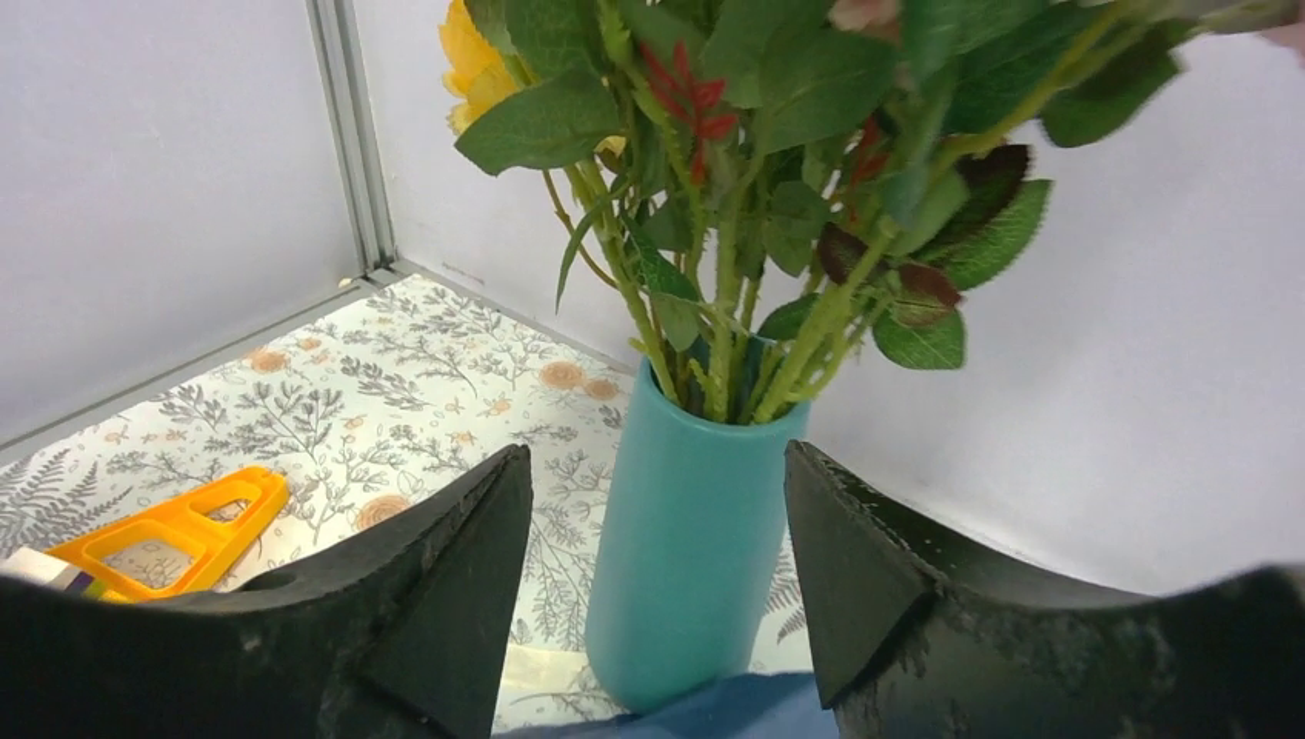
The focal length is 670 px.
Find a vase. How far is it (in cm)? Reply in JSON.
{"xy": [691, 539], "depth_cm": 28.4}
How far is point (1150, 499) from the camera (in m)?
0.43
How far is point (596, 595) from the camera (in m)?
0.36
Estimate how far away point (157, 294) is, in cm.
59.9
